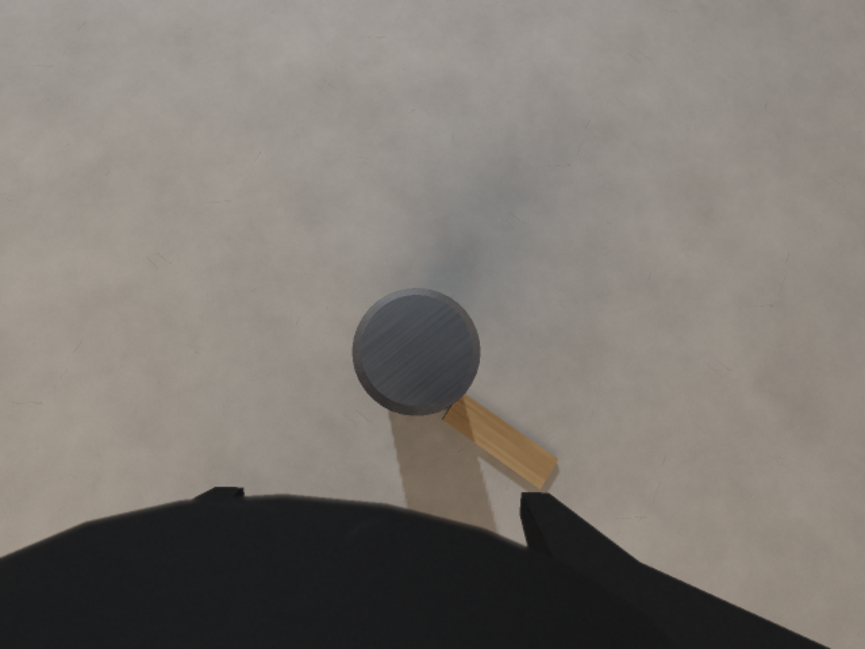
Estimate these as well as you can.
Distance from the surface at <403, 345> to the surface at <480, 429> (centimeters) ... 14.3
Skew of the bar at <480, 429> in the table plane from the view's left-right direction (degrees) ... 35
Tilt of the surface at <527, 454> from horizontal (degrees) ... 0
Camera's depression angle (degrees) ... 80
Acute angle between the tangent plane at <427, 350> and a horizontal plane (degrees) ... 0
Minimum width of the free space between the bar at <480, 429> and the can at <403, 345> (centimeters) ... 0.8
